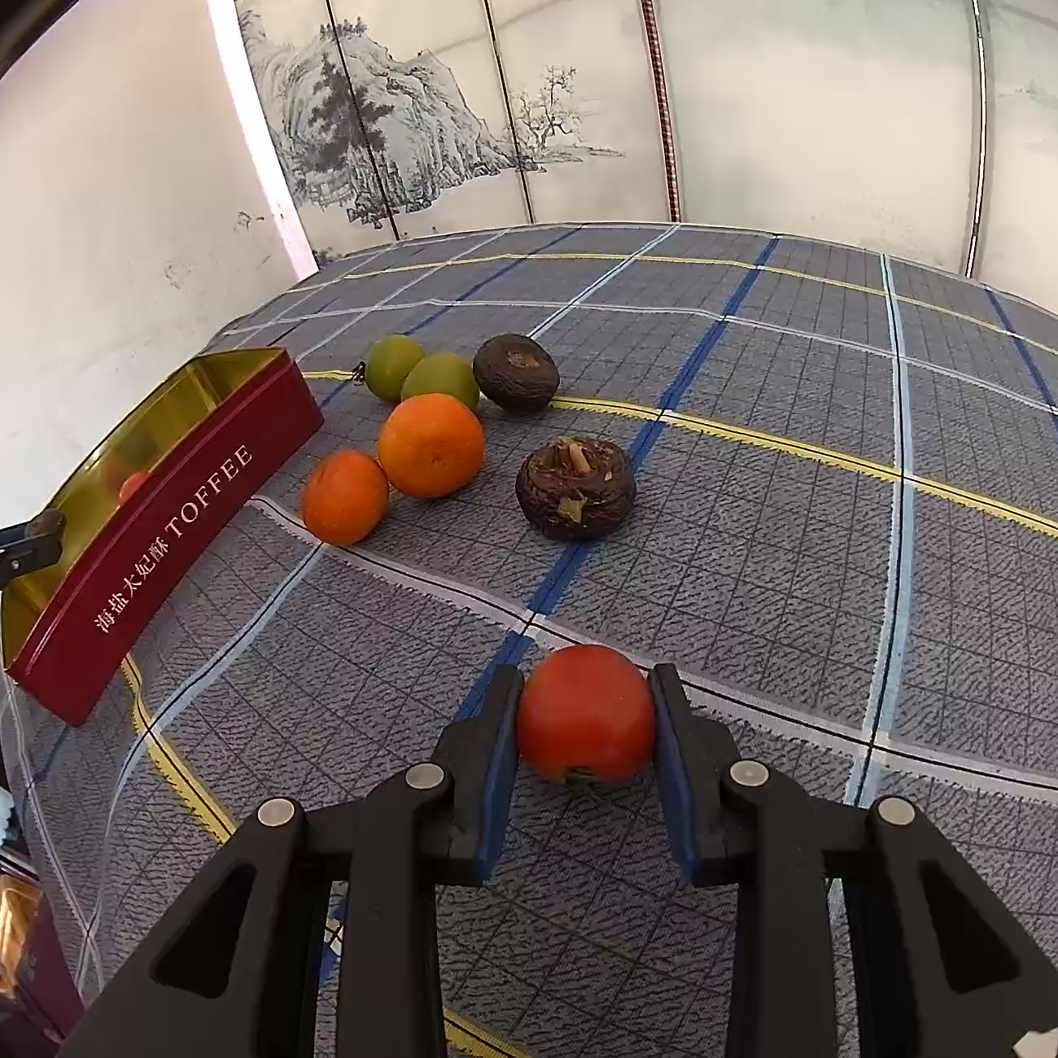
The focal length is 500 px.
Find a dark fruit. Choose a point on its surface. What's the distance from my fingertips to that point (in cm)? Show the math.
Where the fingertips would meet: pixel (587, 690), depth ≈ 12.9 cm
Dark fruit: pixel (575, 487), depth ≈ 15.5 cm
Forward = object depth - fingertip depth = 15.5 - 12.9 = 2.6 cm
Right of the fingertips ≈ -0.3 cm
Down from the fingertips ≈ -5.7 cm
Straight-line distance = √(forward² + right² + down²) = √(2.6² + (-0.3)² + (-5.7)²) = 6.3 cm
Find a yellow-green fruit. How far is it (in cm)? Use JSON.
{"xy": [444, 373], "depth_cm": 20.2}
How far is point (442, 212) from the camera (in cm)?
109.3
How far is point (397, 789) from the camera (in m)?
0.073
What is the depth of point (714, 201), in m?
0.646
